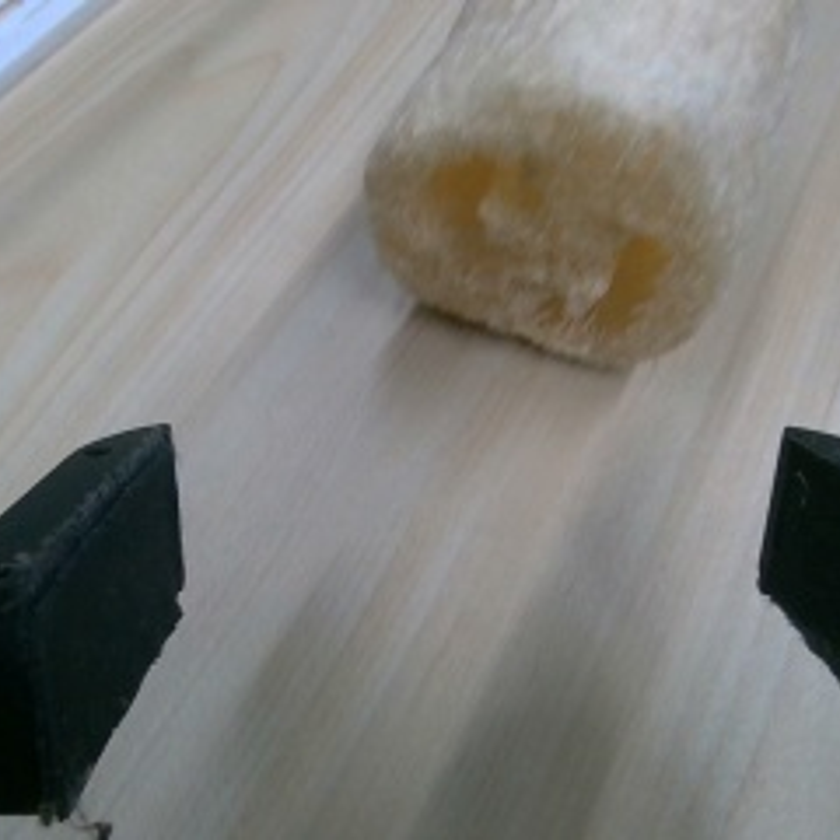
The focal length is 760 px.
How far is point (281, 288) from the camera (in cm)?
16.1
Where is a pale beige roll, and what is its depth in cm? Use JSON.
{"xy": [561, 166], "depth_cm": 10.7}
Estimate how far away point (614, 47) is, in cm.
10.6
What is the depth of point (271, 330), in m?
0.156
